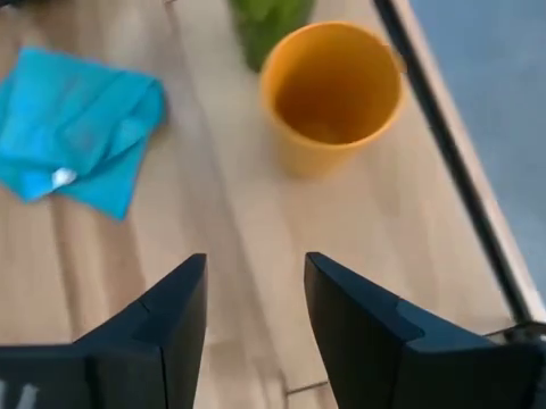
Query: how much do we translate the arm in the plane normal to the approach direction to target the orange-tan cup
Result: right by 66 millimetres; up by 52 millimetres
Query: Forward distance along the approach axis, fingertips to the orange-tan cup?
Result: 196 millimetres
